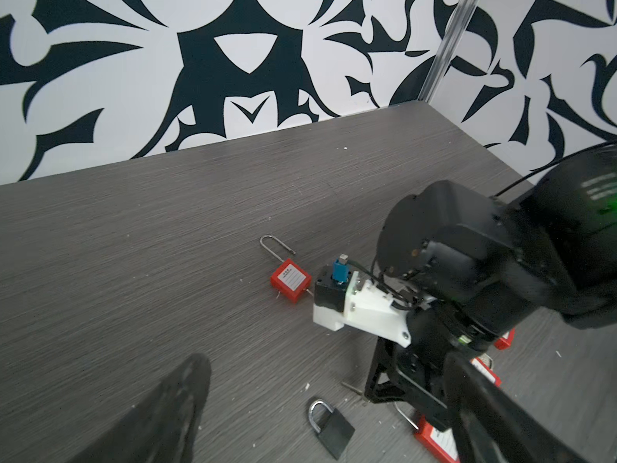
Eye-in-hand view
Reading the photo row by row from the top, which of the red padlock at column 291, row 278 or the black padlock at column 334, row 436 would you reach first?
1) the red padlock 2) the black padlock
1
Which of the black padlock at column 334, row 436 or the red padlock at column 291, row 278 would a wiper moving downward from the image's top border reach sooner?
1) the black padlock 2) the red padlock
2
